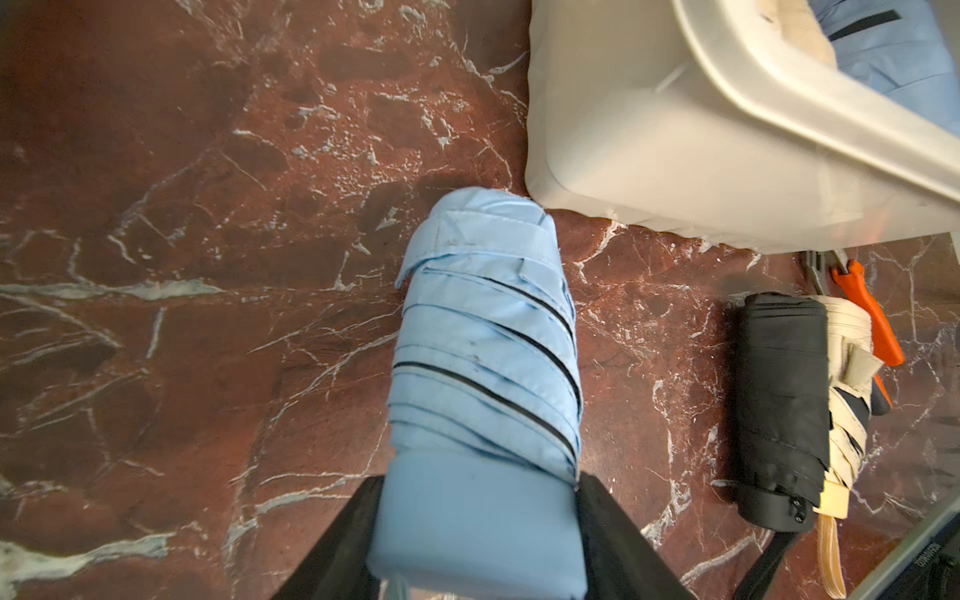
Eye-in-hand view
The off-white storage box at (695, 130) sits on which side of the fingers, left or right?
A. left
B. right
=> B.
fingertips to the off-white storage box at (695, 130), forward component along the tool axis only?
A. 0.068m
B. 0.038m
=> A.
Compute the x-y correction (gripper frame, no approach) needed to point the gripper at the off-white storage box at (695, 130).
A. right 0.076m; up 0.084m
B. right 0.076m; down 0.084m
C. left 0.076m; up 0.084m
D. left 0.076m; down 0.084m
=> A.
